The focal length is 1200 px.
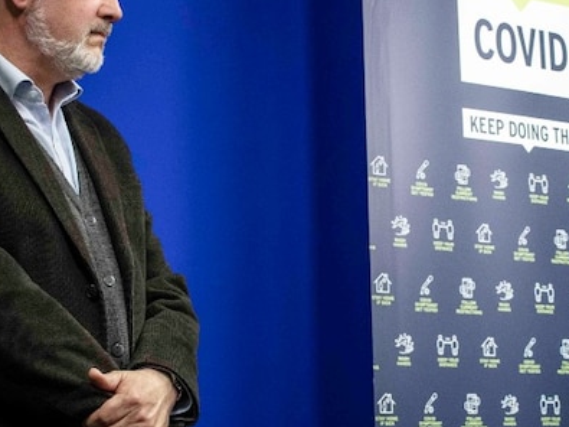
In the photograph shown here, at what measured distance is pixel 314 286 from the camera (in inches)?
144

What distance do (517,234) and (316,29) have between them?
0.92 m

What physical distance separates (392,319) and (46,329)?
1.46 meters

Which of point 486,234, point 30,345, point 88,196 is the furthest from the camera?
point 486,234

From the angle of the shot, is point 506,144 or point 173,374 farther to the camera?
point 506,144

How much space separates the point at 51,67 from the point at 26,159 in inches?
10.4

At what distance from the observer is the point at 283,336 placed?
3.60 m

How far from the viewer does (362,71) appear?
150 inches

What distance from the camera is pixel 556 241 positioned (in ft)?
11.4

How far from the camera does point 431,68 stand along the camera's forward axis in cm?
334

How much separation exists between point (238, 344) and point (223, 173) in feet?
1.66

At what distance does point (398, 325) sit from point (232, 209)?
701mm

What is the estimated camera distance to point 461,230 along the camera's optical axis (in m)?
3.31

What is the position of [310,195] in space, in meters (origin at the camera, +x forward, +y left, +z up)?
(3.69, -0.08, 0.06)

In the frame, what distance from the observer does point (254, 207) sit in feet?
11.9

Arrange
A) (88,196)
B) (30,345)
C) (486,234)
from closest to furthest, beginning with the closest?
1. (30,345)
2. (88,196)
3. (486,234)

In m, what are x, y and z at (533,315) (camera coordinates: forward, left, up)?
(3.38, -0.71, -0.29)

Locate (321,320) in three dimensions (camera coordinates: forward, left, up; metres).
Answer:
(3.65, -0.11, -0.33)

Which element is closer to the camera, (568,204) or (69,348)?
(69,348)

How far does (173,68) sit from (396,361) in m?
1.12

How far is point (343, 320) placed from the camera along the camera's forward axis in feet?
12.0

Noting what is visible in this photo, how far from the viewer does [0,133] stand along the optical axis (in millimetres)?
2013
